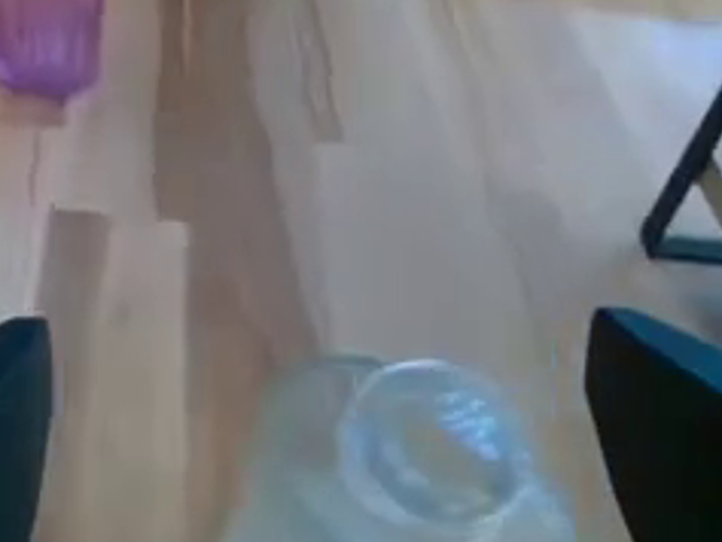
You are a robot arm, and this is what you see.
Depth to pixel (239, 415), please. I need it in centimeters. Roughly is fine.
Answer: 27 cm
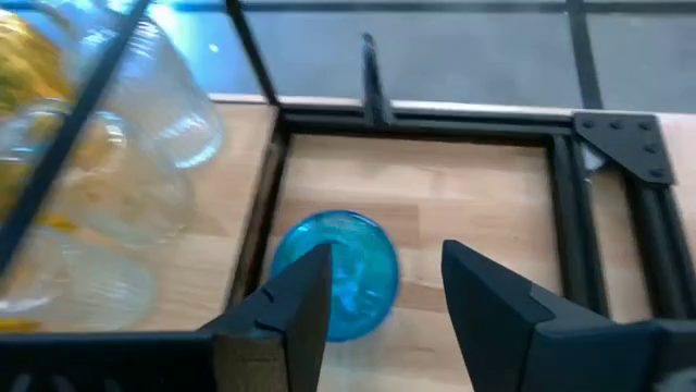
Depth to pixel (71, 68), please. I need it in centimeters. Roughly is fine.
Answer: 20 cm
